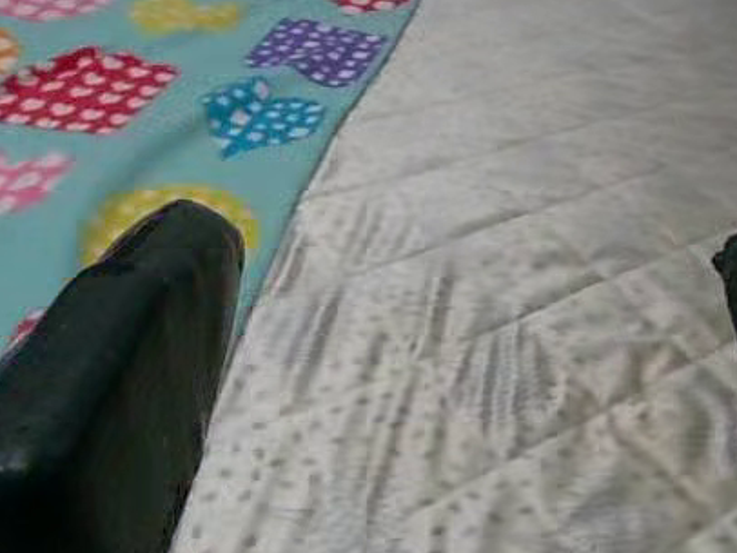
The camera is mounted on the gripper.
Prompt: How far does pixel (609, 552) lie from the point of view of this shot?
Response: 17.5 in

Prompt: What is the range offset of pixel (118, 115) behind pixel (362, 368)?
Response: 6.8 in

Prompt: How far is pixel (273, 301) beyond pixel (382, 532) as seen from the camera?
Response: 4.6 in

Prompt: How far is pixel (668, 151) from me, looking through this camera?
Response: 30.0 in

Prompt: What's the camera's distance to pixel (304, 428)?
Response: 19.3 in

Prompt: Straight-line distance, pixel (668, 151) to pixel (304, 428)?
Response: 20.0 in

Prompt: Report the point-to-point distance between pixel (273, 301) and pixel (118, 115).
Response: 10.6 in

